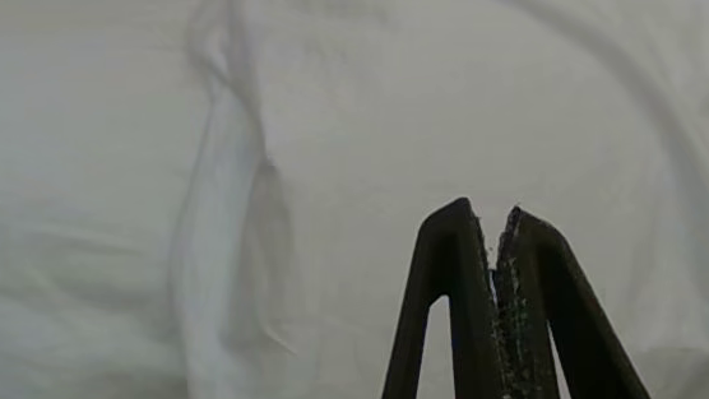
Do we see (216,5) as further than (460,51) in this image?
Yes

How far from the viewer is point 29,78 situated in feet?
1.629

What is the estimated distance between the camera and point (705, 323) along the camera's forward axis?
36.5 cm

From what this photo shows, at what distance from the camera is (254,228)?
0.375m

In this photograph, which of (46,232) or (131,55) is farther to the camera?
(131,55)

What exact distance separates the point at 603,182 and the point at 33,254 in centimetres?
28.6

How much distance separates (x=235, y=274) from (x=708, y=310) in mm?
221

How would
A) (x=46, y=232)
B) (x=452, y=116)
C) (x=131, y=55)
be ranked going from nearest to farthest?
1. (x=452, y=116)
2. (x=46, y=232)
3. (x=131, y=55)

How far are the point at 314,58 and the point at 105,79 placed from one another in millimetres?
150

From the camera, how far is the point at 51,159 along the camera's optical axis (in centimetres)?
45.4

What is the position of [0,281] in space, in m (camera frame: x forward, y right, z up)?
(0.436, -0.179, -0.043)

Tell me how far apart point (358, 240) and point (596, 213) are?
106 mm

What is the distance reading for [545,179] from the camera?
1.186ft

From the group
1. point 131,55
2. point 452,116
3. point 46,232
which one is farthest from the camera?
point 131,55

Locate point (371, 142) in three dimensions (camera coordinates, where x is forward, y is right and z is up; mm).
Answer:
(368, 8, 24)

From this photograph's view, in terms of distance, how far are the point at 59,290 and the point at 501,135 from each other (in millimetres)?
236

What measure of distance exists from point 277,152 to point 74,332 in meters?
0.151

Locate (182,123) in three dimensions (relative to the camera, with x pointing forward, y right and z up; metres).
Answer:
(0.455, -0.091, 0.039)

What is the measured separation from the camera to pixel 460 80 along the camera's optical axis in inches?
14.93

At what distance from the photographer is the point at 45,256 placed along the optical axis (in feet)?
1.426

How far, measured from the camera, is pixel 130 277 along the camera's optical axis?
0.424 m

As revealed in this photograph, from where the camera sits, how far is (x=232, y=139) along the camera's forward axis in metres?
0.426
